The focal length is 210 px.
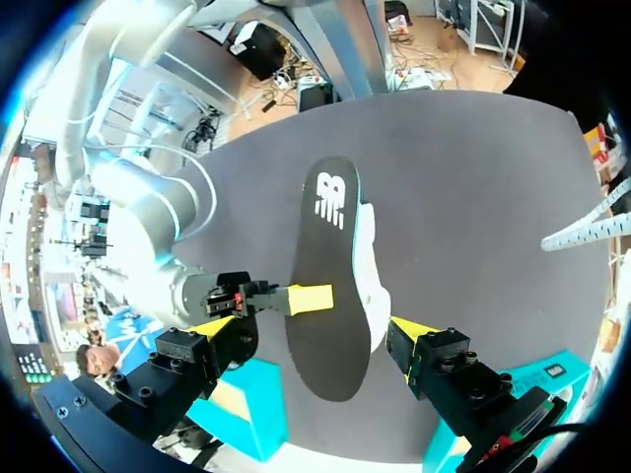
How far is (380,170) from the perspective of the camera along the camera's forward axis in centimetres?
38.7

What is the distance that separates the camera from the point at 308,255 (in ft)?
0.674

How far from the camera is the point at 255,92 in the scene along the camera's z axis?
1620 millimetres

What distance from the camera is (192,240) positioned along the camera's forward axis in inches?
24.39

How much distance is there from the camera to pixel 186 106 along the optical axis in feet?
6.036

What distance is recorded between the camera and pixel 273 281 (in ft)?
1.545

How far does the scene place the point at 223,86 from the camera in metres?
1.394

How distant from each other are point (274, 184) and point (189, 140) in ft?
7.585

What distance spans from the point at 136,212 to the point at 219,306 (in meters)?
0.223

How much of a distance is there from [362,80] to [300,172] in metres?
0.515

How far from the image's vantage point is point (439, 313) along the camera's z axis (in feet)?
1.052

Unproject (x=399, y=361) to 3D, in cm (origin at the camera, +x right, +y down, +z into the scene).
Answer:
(4.2, 5.8, 8.3)

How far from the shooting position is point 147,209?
25.4 cm

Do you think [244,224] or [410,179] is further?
[244,224]

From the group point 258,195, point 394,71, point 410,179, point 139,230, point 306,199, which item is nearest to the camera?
point 306,199

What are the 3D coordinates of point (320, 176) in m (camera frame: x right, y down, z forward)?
(0.008, -0.067, 0.208)

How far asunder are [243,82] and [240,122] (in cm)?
59.8

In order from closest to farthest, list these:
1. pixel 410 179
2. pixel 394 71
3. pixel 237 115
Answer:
pixel 410 179 → pixel 394 71 → pixel 237 115

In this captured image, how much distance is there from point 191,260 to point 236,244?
23.0 centimetres

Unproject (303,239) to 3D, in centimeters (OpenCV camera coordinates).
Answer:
(-1.0, -0.2, 20.9)

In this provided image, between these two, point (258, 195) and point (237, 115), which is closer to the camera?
point (258, 195)

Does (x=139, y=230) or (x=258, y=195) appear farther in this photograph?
(x=258, y=195)

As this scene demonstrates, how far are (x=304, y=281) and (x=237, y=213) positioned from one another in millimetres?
401
